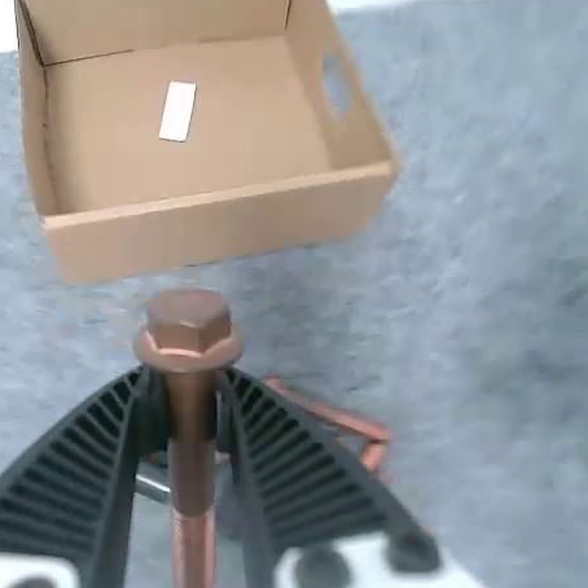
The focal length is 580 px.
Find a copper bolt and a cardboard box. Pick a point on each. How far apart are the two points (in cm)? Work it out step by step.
Copper bolt: pixel (185, 342), depth ~ 11.6 cm
Cardboard box: pixel (196, 224), depth ~ 31.2 cm
Offset in the image plane ~ 4.2 cm
Depth offset = 31.2 - 11.6 = 19.6 cm
Total distance = sqrt(offset in the image plane**2 + depth offset**2) = sqrt(4.2**2 + 19.6**2) = 20.0 cm
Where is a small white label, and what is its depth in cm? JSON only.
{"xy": [178, 110], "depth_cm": 40.4}
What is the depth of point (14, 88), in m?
0.411
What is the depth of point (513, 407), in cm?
32.8
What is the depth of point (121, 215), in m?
0.289
